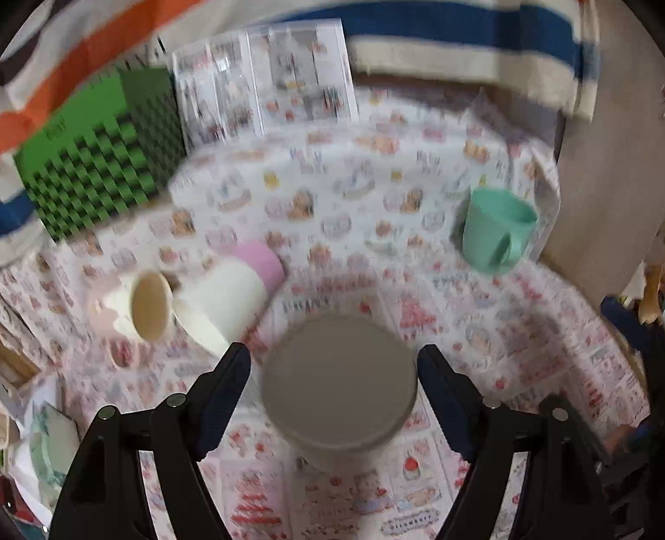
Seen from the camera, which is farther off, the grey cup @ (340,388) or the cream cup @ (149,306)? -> the cream cup
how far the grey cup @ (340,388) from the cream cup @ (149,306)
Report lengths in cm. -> 25.0 centimetres
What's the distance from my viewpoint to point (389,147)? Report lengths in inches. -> 9.8 inches
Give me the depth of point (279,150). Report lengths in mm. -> 240 millimetres
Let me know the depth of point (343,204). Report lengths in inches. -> 11.3 inches
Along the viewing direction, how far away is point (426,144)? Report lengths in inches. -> 10.0 inches
